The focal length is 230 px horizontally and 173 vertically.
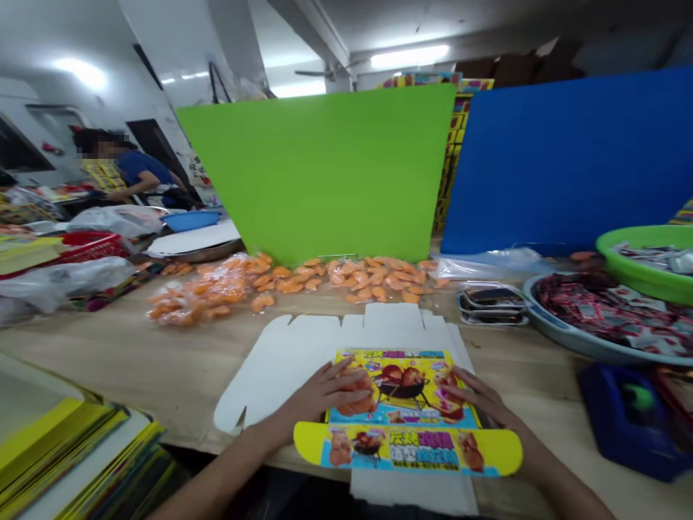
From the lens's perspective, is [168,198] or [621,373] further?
[168,198]

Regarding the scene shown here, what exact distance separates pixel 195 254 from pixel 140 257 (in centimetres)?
25.6

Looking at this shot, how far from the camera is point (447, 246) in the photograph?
32.47 inches

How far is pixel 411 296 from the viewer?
635 mm

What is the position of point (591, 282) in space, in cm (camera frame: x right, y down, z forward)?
(58.2, 7.2, 52.8)

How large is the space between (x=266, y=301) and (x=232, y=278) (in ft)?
0.457

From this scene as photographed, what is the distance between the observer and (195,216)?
1188mm

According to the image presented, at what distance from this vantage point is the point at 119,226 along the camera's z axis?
1007 millimetres

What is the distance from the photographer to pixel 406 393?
33.2cm

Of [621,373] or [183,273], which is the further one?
[183,273]

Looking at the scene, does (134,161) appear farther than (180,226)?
Yes

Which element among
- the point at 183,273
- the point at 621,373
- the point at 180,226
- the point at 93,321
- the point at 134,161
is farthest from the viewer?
the point at 134,161

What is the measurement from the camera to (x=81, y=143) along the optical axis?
1.430 meters

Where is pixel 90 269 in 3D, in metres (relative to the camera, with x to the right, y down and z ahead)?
(-0.801, 0.039, 0.715)

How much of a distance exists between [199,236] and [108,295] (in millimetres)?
396

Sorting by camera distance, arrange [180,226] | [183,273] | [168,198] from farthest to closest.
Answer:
1. [168,198]
2. [180,226]
3. [183,273]

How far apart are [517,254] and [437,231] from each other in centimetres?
35.8

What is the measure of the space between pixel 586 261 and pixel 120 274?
161.2 cm

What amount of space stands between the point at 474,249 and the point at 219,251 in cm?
100.4

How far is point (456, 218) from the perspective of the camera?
0.753 metres

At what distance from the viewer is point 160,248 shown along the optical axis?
901 millimetres

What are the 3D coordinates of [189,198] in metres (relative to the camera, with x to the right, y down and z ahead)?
(-1.323, -0.688, 1.921)

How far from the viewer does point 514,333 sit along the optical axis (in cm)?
50.4
